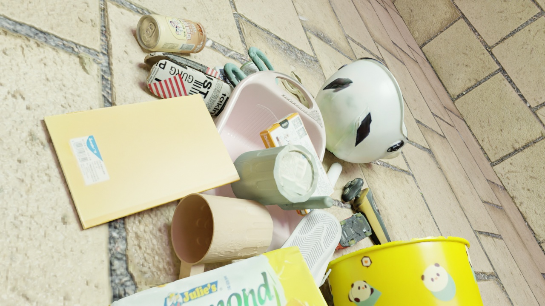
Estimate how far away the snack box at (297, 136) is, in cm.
63.0
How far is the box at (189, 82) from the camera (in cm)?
65.5
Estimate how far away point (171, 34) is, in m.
0.650
